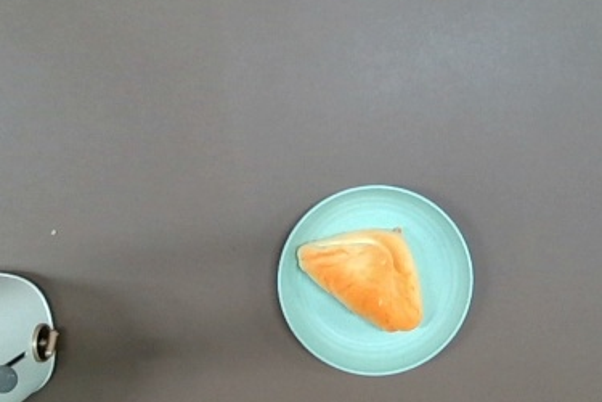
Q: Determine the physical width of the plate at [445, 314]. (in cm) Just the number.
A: 20.4
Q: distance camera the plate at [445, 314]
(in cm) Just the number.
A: 65.1
